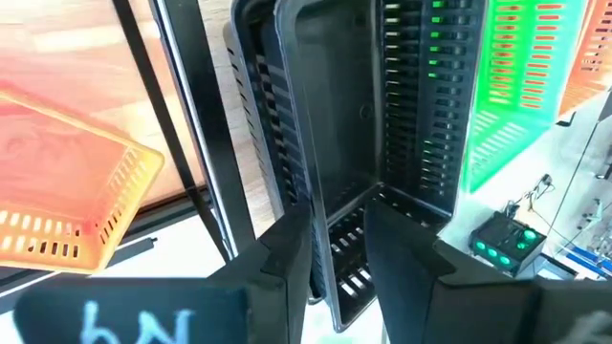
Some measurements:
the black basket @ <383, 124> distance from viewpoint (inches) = 8.2
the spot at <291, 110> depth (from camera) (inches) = 4.1
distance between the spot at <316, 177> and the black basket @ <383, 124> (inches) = 4.2
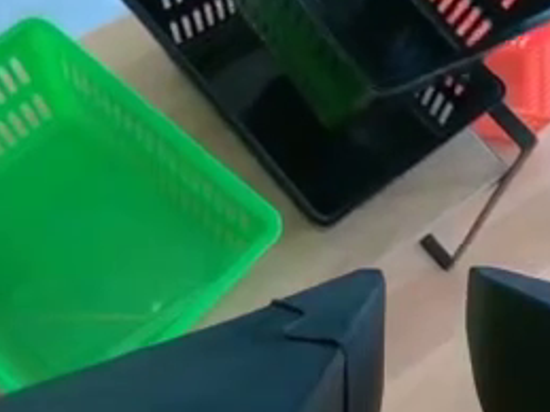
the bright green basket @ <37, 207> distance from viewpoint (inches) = 13.4
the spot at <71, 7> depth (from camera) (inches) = 62.3
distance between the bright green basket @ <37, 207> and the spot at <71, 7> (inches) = 53.6
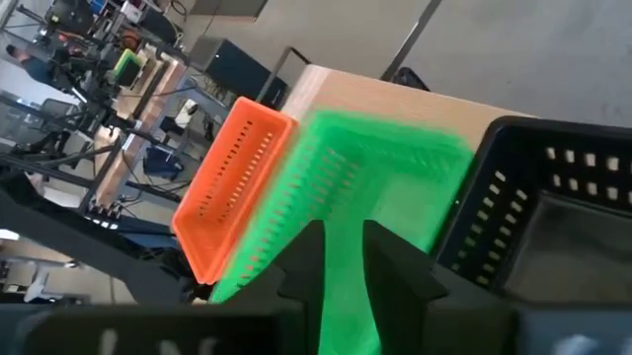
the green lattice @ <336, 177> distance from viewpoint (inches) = 10.6
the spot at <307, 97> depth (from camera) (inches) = 13.8
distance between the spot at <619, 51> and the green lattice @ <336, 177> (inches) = 48.5
